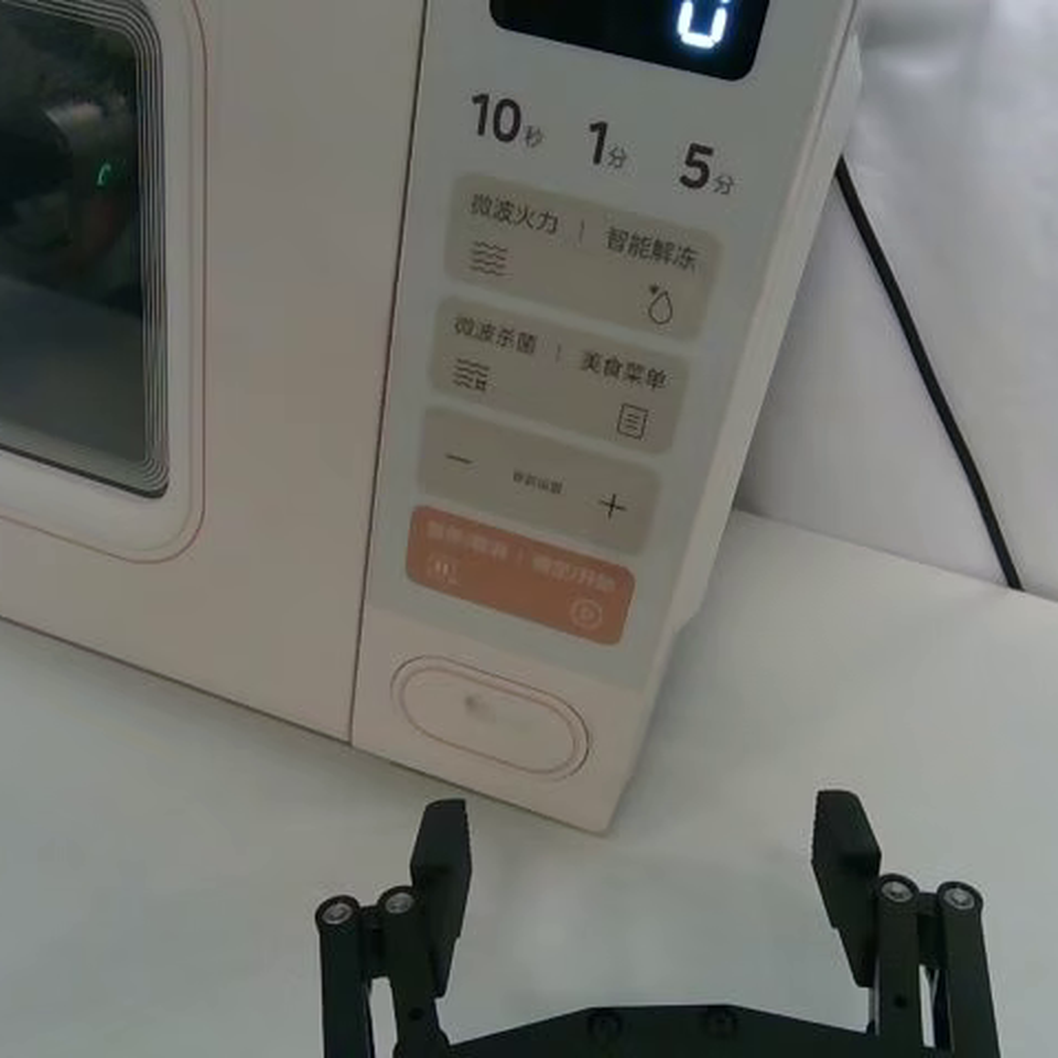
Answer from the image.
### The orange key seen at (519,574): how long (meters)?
0.059 m

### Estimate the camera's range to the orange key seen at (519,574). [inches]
8.6 in

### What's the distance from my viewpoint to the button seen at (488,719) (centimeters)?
24.1 cm

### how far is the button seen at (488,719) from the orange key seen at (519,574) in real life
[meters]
0.048 m

